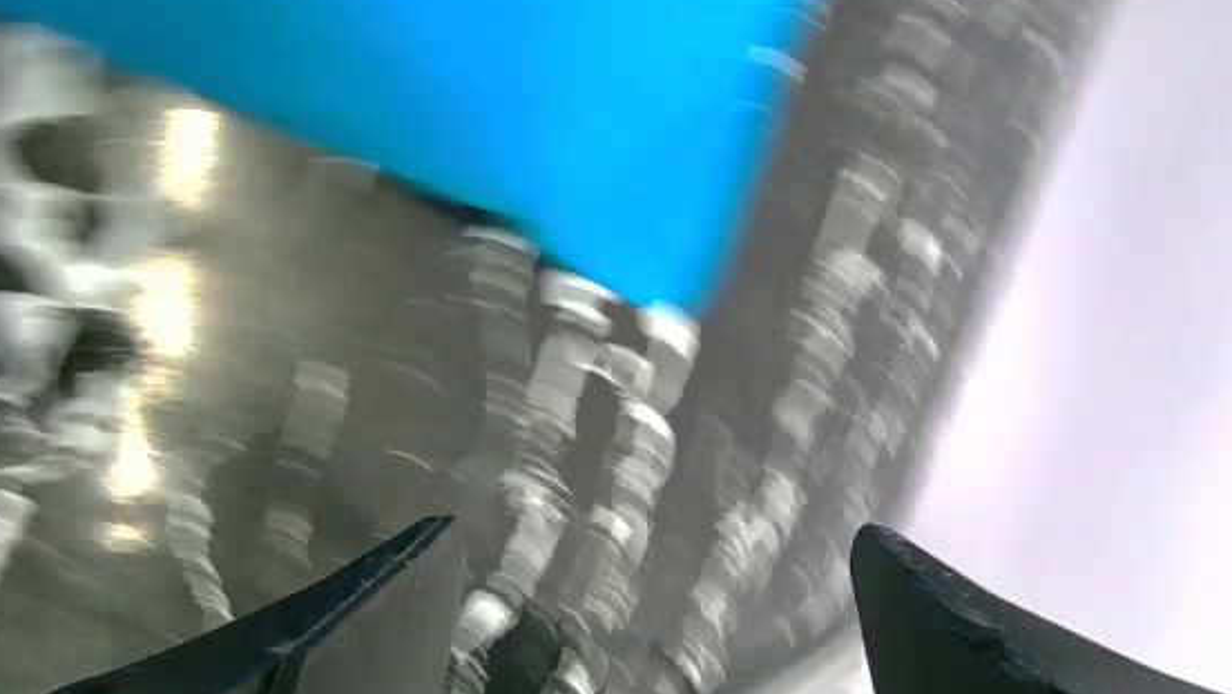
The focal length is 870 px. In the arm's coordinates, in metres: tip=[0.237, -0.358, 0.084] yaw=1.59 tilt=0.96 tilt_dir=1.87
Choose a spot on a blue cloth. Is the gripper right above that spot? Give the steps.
Blue cloth: pixel (628, 132)
Spot straight below the gripper: (369, 401)
Error right in the picture ≈ 0.076 m
Error up in the picture ≈ 0.041 m
Picture right, in the arm's axes = (cos(yaw), sin(yaw)) = (cos(1.59), sin(1.59)) = (-0.019, 1.000)
Picture up, in the arm's axes = (-sin(yaw), cos(yaw)) = (-1.000, -0.019)
Move = error right × picture right + error up × picture up = 0.076 × (-0.019, 1.000) + 0.041 × (-1.000, -0.019) = (-0.042, 0.075) m
Target = tip + move = (0.237, -0.358) + (-0.042, 0.075) = (0.195, -0.283) m
Length of the move = √((-0.042)² + 0.075²) = 0.086 m
Lined up (within 0.02 m)? 0.086 ≥ 0.02, so no
